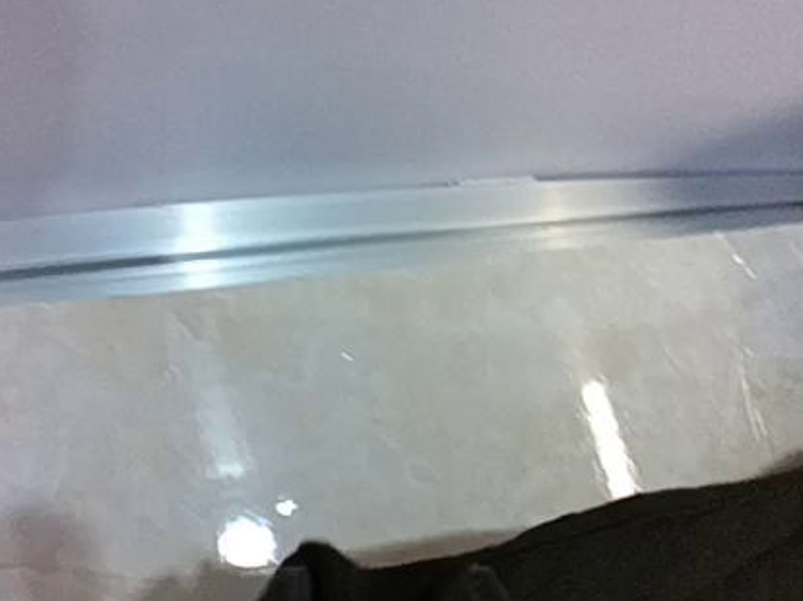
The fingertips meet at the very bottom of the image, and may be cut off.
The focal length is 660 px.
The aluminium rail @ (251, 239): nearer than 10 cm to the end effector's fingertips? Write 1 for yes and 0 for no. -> 0
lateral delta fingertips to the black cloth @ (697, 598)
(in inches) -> Right 4.7 in
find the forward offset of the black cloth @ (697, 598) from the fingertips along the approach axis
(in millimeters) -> About 74 mm
